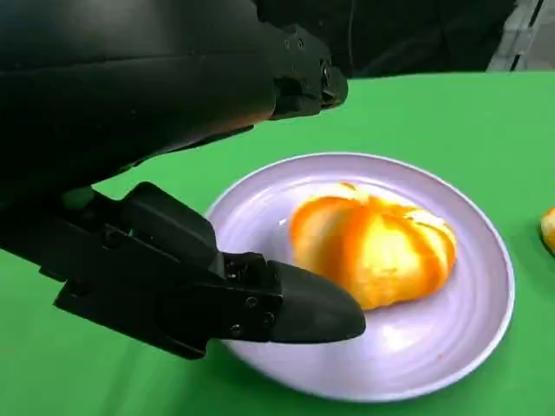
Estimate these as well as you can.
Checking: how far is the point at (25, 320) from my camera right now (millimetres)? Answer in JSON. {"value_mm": 222}
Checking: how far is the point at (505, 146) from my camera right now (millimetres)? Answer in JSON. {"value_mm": 353}
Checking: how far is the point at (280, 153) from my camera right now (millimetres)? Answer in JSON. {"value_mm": 360}
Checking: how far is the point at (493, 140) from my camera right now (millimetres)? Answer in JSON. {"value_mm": 361}
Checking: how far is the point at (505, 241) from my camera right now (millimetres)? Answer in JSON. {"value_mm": 257}
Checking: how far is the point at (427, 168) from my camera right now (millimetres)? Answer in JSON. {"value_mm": 329}
